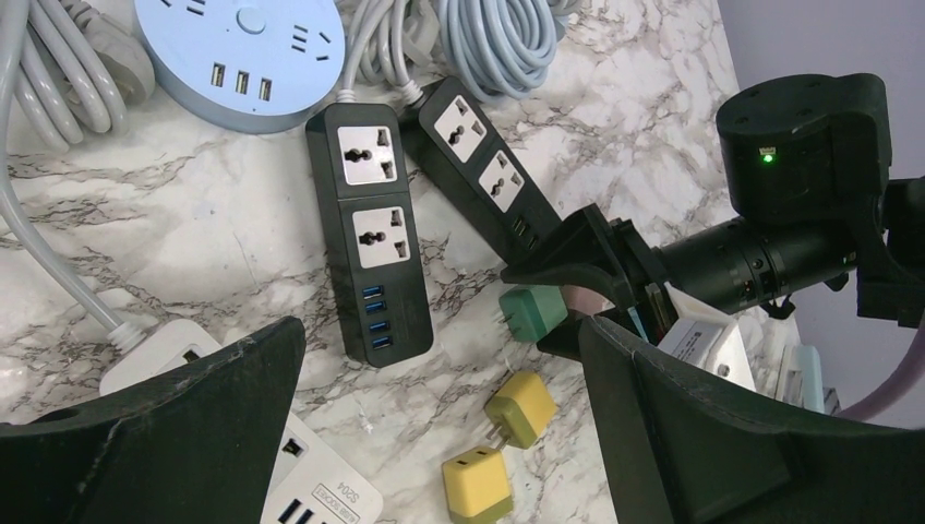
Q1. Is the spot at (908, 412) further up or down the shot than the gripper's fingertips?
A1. Down

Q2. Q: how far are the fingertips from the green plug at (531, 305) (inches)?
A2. 8.9 in

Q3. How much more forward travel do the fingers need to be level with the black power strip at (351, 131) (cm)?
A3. 15.9 cm

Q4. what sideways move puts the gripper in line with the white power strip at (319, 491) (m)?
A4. Left by 0.074 m

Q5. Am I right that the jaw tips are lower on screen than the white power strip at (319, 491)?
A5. No

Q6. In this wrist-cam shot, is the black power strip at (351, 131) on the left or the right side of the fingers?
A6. Left

